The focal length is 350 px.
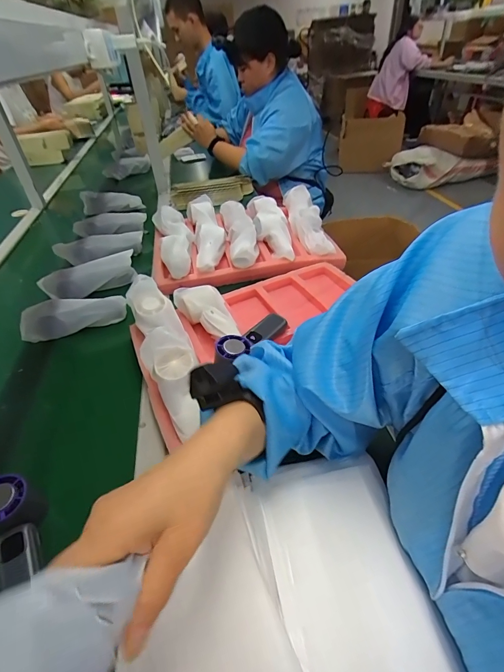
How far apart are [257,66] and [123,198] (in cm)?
64.1

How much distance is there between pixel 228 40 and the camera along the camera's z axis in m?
1.091

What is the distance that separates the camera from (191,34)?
66.14 inches

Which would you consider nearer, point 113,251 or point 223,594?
point 223,594

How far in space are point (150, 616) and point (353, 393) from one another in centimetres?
21.1

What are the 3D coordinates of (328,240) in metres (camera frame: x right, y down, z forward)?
(0.172, -0.215, 0.787)

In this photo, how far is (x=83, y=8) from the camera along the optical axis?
610 mm

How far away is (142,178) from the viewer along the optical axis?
54.89 inches

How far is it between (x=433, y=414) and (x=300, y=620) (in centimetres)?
21.5

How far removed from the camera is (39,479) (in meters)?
0.533

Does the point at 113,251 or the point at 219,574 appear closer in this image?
the point at 219,574

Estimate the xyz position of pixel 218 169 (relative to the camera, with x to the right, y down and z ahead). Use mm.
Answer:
(-136, -681, 1430)

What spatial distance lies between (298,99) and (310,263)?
2.630 ft

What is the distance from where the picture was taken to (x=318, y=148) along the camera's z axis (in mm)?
1339

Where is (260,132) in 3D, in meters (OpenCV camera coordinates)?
(0.031, -0.711, 1.220)

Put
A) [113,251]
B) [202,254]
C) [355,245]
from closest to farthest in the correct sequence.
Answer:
1. [202,254]
2. [113,251]
3. [355,245]

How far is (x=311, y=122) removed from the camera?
125.8 centimetres

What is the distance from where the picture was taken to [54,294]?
2.324 feet

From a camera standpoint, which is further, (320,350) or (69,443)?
(69,443)

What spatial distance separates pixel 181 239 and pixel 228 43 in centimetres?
77.5

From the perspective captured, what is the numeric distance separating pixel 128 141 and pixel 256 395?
1789 mm

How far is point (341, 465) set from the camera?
39.2 centimetres

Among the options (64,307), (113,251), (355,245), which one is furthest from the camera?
(355,245)
